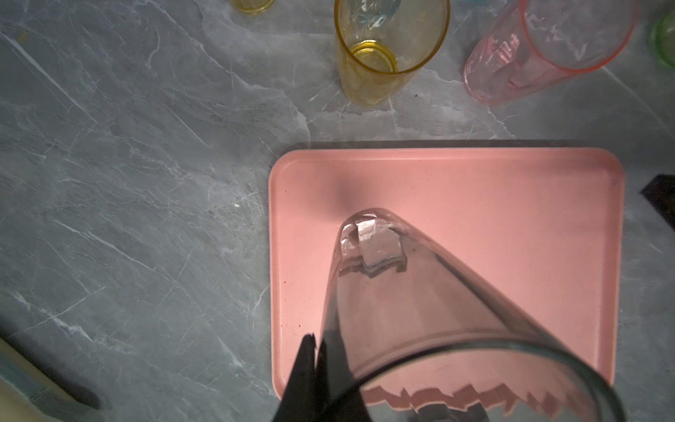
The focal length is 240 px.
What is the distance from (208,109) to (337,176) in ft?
0.52

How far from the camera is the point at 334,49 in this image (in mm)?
259

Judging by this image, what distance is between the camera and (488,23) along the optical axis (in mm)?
257

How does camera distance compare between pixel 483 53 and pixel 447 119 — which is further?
pixel 447 119

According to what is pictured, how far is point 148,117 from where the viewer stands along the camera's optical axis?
264mm

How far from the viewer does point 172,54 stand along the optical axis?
260mm

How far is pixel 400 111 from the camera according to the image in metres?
0.26

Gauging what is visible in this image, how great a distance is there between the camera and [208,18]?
25.9 cm

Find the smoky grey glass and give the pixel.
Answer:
(402, 310)

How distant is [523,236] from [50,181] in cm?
53.7

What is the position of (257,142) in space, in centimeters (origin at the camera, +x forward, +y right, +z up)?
(26.5, -7.5, 7.4)

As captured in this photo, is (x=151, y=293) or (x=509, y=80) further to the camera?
(x=151, y=293)

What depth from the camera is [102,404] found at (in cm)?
27.9

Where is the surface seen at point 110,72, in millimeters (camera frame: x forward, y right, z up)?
(261, -236, 146)

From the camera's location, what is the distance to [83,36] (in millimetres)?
260

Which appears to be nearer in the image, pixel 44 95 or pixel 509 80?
pixel 509 80

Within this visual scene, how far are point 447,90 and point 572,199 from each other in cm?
18.0

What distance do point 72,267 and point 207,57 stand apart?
272mm
